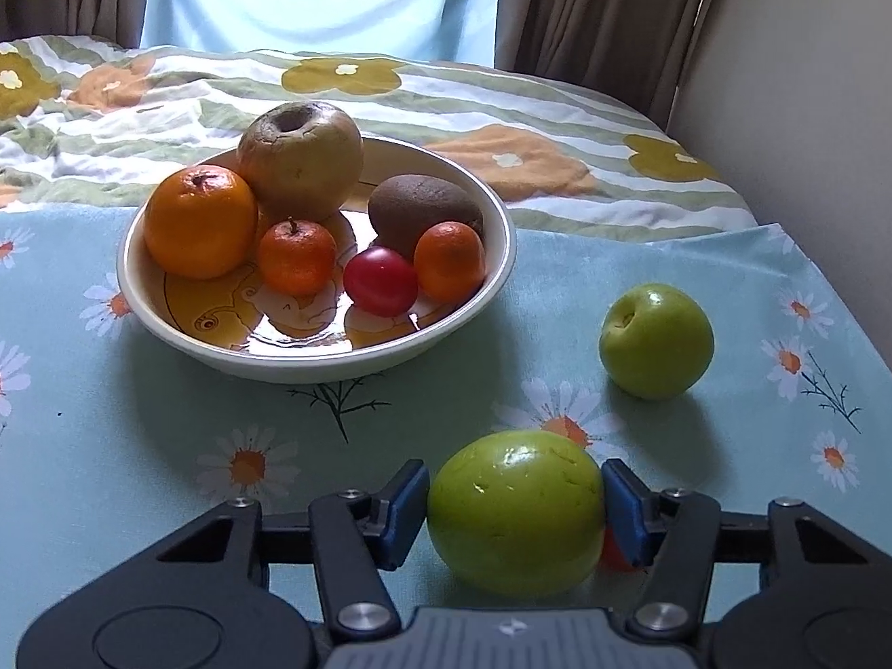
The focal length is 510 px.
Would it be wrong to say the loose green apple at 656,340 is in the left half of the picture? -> Yes
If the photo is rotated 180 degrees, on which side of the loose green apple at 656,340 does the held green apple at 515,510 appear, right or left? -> Right
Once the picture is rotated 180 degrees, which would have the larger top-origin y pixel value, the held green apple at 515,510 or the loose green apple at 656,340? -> The loose green apple
